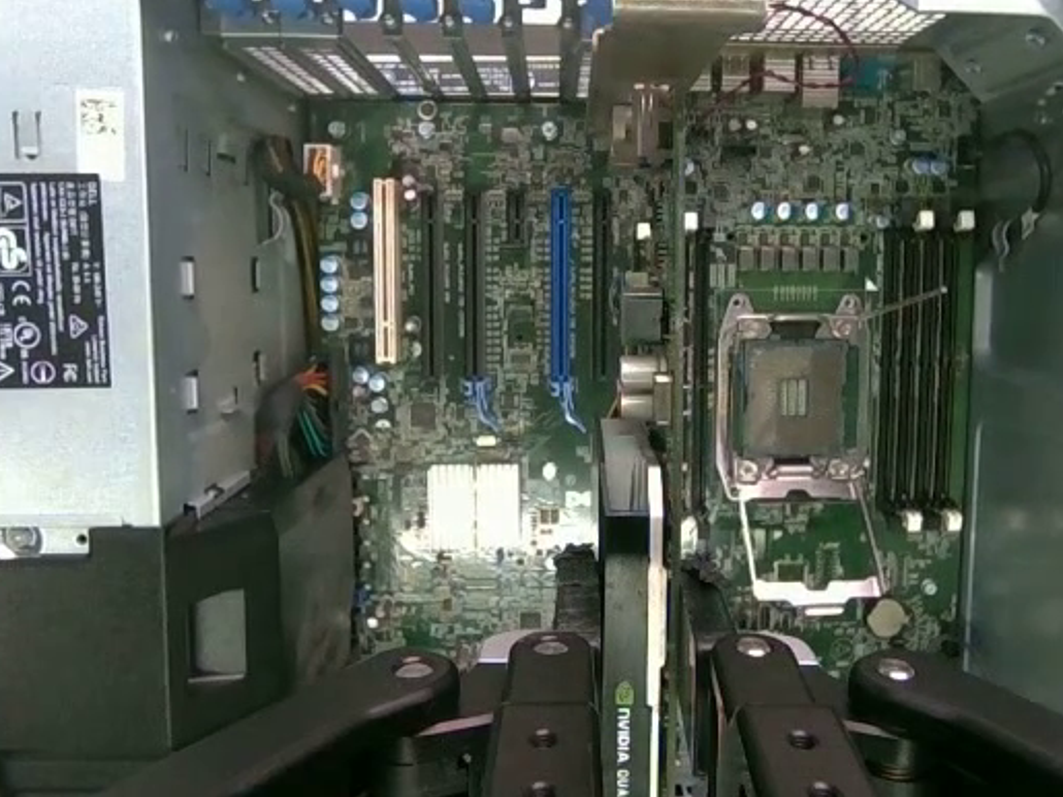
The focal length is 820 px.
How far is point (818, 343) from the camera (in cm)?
40.1
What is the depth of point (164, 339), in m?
0.252
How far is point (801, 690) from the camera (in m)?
0.094
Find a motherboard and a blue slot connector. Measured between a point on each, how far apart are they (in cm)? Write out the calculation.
Motherboard: pixel (754, 296), depth ≈ 39.8 cm
Blue slot connector: pixel (562, 199), depth ≈ 39.0 cm
Difference across the image ≈ 10.4 cm
Depth difference = 39.8 - 39.0 = 0.8 cm
Total distance = √(difference across the image² + depth difference²) = √(10.4² + 0.8²) = 10.4 cm
